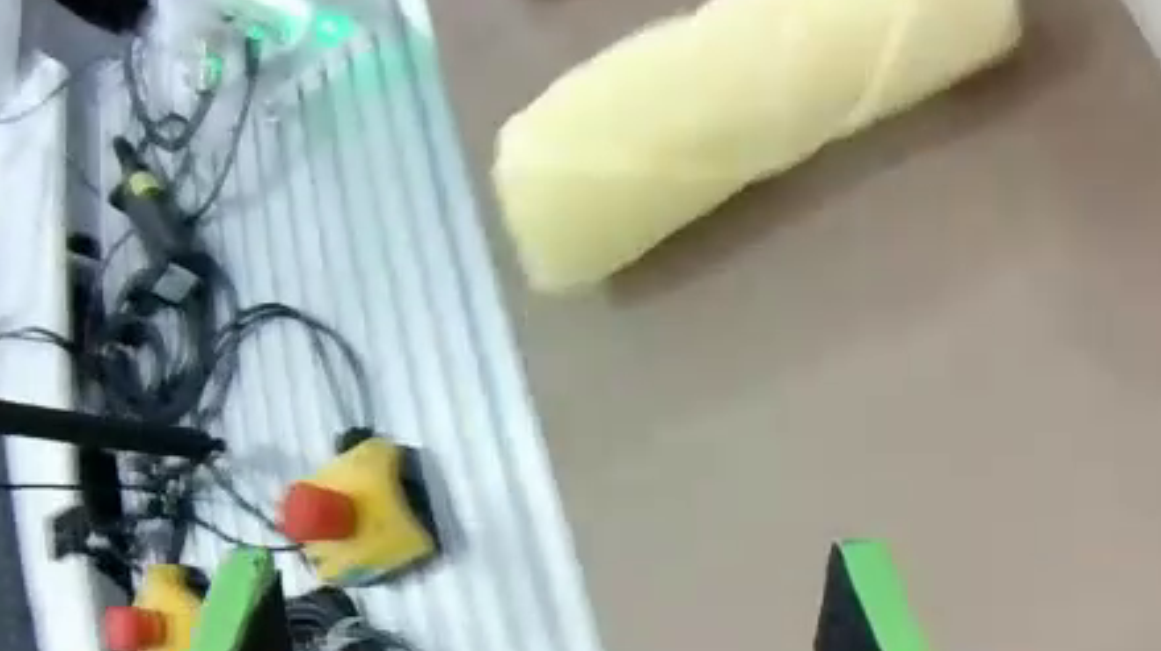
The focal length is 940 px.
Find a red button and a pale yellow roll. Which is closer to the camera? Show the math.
Red button: pixel (315, 515), depth ≈ 57.2 cm
Pale yellow roll: pixel (890, 6), depth ≈ 30.3 cm
Compare the depths: 30.3 < 57.2
Answer: pale yellow roll
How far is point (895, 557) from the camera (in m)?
0.330
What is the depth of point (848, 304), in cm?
35.8
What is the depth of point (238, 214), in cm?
83.7
